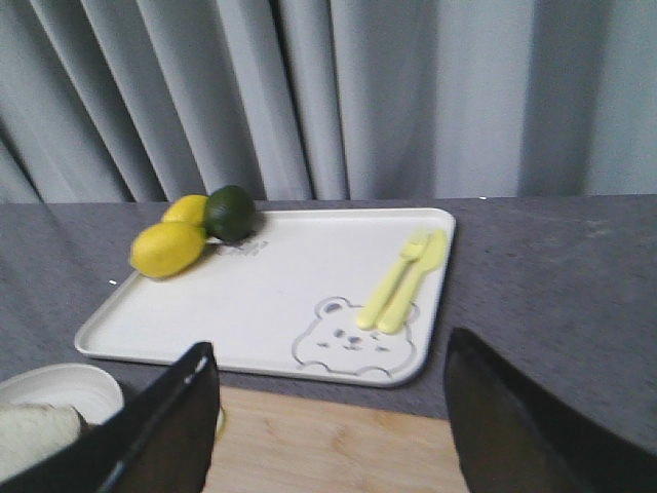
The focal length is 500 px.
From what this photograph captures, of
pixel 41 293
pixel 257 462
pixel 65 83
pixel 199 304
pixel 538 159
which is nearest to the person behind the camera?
pixel 257 462

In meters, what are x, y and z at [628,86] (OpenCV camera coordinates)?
(0.319, -0.156, 0.537)

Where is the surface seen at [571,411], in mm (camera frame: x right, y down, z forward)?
(38, 27, 79)

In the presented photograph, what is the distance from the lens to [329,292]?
0.538 metres

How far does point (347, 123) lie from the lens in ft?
2.113

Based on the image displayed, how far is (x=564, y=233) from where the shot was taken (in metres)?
0.545

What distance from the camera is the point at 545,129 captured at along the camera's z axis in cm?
58.9

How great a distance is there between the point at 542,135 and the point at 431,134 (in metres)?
0.130

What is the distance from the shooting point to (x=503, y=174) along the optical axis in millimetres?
631

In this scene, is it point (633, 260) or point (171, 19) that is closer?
point (633, 260)

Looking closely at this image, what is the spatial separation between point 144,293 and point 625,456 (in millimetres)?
600

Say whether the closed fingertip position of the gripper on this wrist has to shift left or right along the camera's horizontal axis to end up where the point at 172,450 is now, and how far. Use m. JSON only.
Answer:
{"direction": "left", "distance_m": 0.028}

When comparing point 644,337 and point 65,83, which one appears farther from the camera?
point 65,83

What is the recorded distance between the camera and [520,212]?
59.6 centimetres

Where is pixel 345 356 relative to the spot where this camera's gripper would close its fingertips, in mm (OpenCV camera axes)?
(15, 78, 339)

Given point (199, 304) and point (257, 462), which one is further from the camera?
point (199, 304)

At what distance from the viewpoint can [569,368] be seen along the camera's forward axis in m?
0.405

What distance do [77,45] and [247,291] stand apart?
0.441m

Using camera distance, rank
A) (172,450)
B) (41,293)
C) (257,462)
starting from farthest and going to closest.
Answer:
(41,293) → (257,462) → (172,450)

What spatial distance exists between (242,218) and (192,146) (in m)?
0.173

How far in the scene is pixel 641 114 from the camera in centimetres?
54.7

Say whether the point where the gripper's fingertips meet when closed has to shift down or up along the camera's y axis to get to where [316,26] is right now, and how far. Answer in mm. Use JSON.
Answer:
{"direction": "up", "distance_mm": 270}

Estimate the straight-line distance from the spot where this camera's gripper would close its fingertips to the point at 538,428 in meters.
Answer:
0.051

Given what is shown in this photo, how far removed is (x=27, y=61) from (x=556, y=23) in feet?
2.304

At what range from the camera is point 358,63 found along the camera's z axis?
592mm

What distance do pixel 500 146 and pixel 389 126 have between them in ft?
0.454

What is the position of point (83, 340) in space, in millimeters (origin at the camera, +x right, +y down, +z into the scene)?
(-256, 112, 540)
